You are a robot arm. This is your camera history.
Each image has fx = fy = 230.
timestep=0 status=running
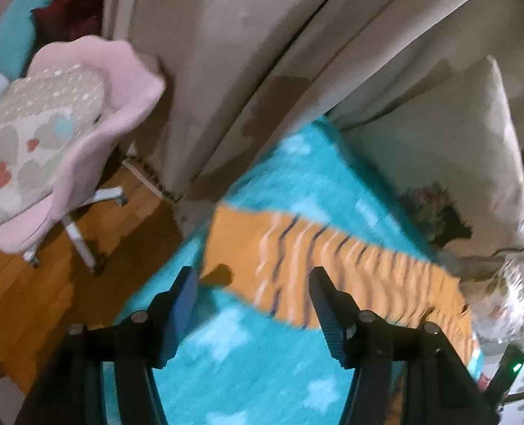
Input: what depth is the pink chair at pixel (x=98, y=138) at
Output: 362 mm
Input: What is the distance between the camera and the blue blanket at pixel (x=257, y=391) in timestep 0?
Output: 181 mm
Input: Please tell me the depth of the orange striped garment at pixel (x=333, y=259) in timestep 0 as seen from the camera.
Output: 274 mm
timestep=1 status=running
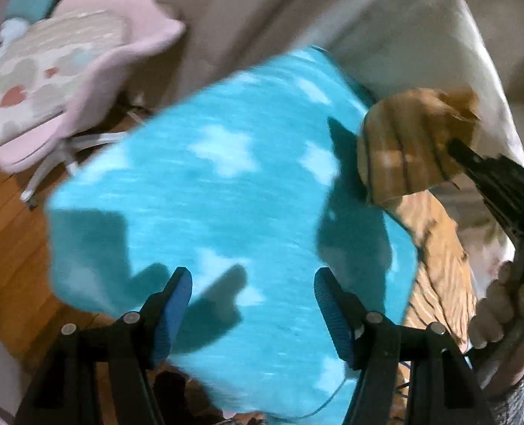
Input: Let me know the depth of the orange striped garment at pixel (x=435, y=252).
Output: 330 mm
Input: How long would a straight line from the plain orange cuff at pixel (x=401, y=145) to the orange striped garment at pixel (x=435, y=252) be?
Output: 243 mm
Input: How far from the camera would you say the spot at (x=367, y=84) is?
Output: 402 mm
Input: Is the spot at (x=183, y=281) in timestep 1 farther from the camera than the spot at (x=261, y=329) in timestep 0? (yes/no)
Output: no
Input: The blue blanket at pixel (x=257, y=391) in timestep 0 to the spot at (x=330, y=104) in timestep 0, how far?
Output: 397 mm
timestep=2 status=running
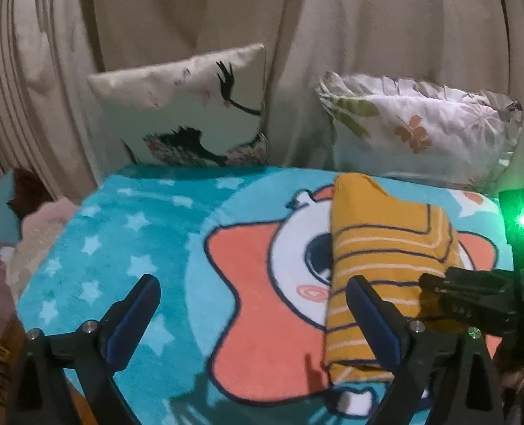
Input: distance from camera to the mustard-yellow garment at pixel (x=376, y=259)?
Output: 235 mm
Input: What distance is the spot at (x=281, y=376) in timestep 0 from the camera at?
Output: 197 mm
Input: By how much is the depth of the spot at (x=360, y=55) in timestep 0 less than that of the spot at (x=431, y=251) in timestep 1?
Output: 60 mm
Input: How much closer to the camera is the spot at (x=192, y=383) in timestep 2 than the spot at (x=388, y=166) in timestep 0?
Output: 190 mm
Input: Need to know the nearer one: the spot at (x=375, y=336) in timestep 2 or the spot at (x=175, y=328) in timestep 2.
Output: the spot at (x=375, y=336) in timestep 2
